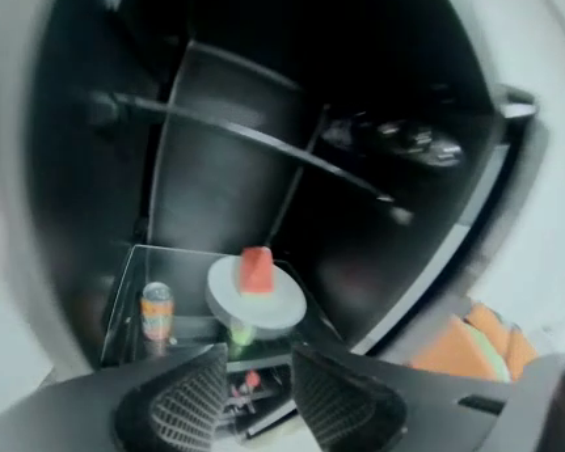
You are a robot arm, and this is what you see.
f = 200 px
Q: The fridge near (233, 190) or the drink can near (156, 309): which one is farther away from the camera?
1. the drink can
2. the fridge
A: 2
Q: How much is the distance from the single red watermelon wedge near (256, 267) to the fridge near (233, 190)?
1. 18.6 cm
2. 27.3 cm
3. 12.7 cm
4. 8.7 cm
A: 1
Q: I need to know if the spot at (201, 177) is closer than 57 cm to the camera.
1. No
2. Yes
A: 2
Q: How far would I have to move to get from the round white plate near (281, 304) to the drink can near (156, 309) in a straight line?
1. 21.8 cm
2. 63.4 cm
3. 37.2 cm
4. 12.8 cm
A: 1
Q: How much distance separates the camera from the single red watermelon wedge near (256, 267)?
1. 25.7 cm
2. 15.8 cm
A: 1
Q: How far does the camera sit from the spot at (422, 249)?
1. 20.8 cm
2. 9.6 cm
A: 1
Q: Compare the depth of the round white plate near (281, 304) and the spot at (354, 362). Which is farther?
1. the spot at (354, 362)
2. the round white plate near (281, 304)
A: 2
